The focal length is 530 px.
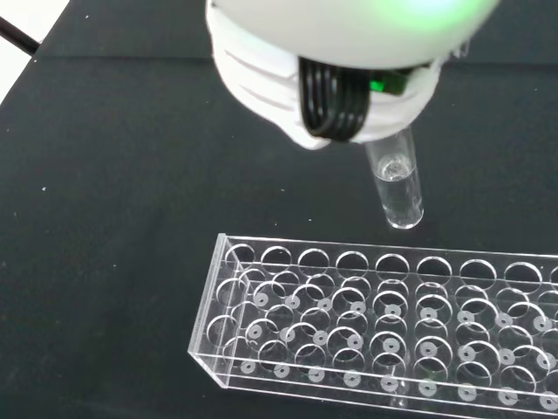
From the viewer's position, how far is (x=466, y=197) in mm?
419

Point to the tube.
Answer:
(397, 185)

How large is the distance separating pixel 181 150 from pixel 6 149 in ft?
0.606

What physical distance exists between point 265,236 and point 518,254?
18.8cm

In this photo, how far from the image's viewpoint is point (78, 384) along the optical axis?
0.388 m

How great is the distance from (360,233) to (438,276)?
67 mm

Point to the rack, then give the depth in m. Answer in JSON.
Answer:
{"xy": [384, 324], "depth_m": 0.372}

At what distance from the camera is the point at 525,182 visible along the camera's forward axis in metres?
0.418

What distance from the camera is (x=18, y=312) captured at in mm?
429

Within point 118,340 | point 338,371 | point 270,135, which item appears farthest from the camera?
point 270,135

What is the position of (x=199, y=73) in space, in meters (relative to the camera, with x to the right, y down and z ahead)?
(-0.085, -0.141, 0.551)

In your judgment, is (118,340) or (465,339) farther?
(118,340)

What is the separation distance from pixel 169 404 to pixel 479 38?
1.389 ft

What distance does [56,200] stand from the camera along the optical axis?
0.488 meters

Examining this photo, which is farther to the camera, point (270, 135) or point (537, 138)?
point (270, 135)

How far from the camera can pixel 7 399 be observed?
15.38 inches

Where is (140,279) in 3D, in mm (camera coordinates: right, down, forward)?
(-113, 56, 428)

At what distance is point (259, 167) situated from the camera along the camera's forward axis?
0.470 metres

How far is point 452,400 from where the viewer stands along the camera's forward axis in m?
0.339
